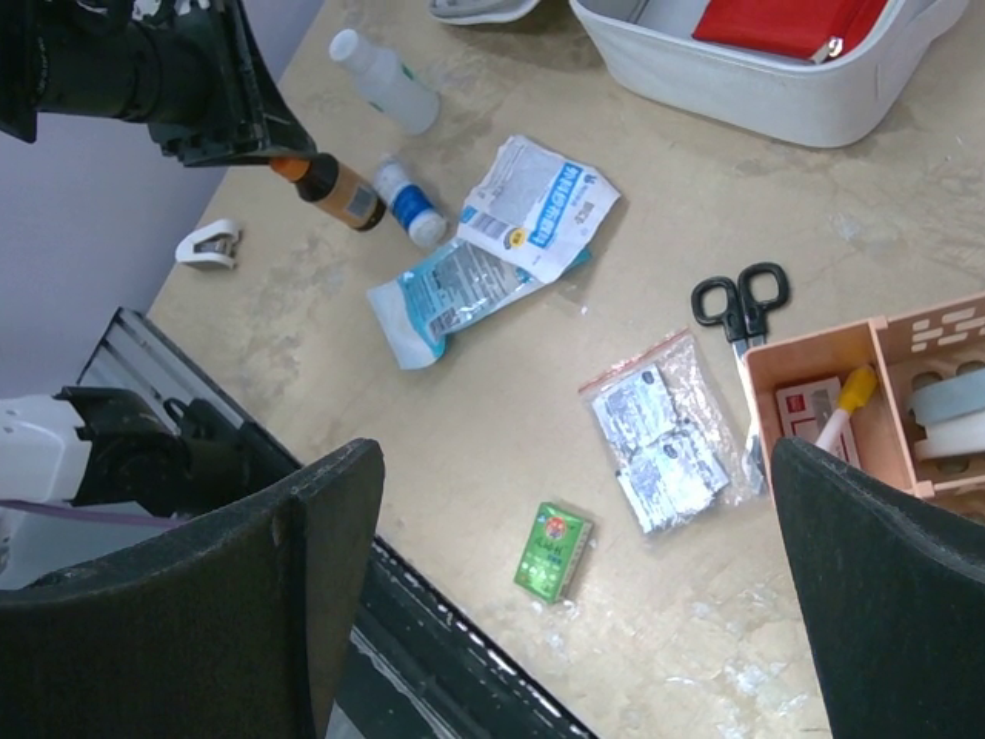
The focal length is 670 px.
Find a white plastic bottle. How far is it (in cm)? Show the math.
Pixel: (387, 85)
Endpoints: (365, 99), (401, 63)
Apparent span = √((401 - 365)² + (99 - 63)²) = 51 px
Real span ≈ 4.2 cm
Distance from the camera = focal length · real span / apparent span = 670 · 4.2 / 51 = 55.2 cm
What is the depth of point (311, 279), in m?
0.62
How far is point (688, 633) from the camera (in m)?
0.41
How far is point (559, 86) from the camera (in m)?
0.55
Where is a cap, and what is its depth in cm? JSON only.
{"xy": [428, 227], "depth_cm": 54.1}
